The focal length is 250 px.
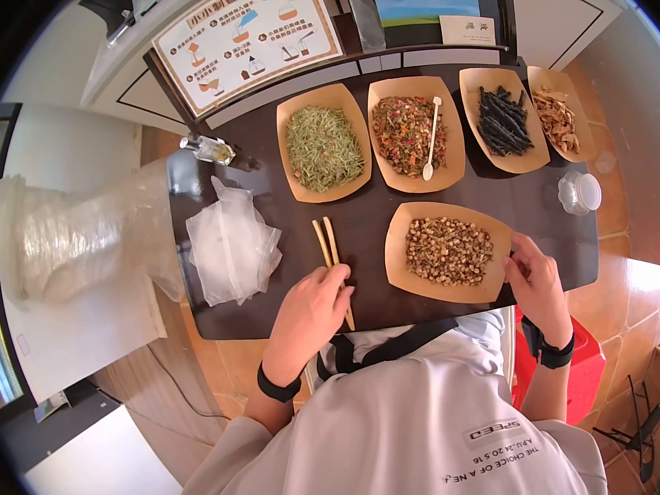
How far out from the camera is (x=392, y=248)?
32.6 centimetres

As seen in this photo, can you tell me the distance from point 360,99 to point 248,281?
30.7 cm

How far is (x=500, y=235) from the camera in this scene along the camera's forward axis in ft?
0.930

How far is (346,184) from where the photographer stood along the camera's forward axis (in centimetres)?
34.4

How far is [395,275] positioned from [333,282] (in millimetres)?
85

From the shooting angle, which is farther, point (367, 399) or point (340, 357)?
point (340, 357)

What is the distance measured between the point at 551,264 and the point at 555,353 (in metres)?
0.110

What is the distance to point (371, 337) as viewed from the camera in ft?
1.215

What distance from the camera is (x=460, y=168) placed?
0.937 ft

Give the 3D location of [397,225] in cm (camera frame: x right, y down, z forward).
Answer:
(8.7, -3.0, 32.1)

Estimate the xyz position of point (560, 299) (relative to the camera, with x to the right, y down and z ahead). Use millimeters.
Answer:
(267, 54, 199)

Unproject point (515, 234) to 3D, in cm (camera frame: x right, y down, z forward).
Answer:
(23.5, -2.2, 26.0)

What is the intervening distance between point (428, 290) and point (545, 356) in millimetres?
186

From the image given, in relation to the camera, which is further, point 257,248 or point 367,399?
point 257,248

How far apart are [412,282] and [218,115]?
1.577ft

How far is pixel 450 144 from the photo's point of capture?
0.301 meters

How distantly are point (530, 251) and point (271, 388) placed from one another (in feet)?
1.184

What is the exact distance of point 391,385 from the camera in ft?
0.814

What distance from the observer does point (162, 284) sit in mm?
1255

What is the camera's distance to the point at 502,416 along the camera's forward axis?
156 millimetres
